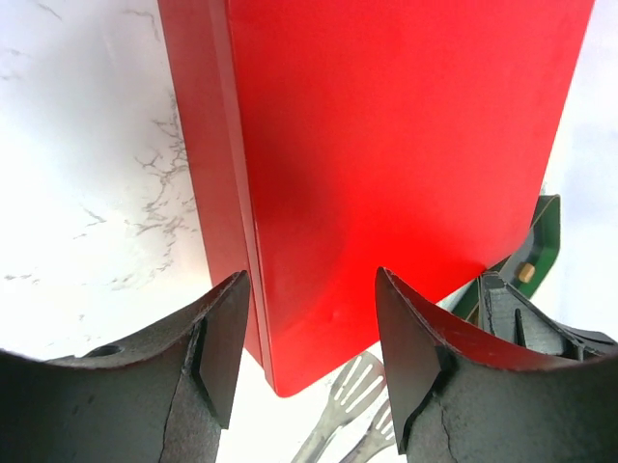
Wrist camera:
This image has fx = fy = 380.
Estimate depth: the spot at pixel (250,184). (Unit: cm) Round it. 13 cm
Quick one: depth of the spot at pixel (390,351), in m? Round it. 0.12 m
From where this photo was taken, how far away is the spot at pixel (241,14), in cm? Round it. 11 cm
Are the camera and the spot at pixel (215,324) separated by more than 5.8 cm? yes
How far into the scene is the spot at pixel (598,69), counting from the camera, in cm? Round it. 40 cm
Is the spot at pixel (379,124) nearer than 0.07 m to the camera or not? no
